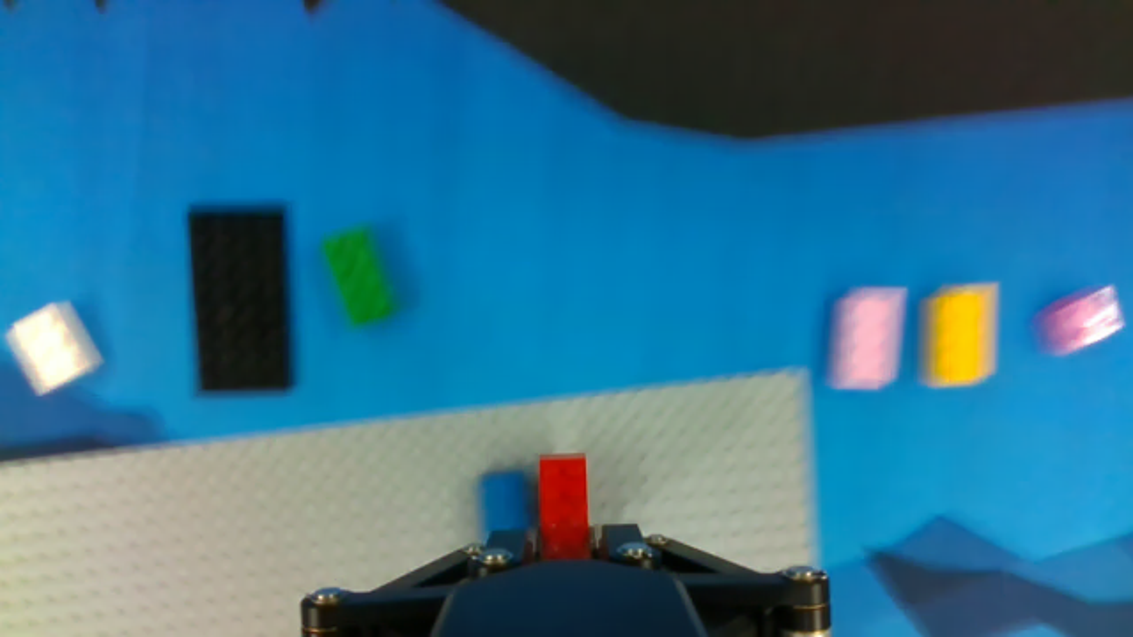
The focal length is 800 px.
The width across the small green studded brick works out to 15 mm.
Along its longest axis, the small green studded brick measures 31 mm.
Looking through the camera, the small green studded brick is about 275 mm away.
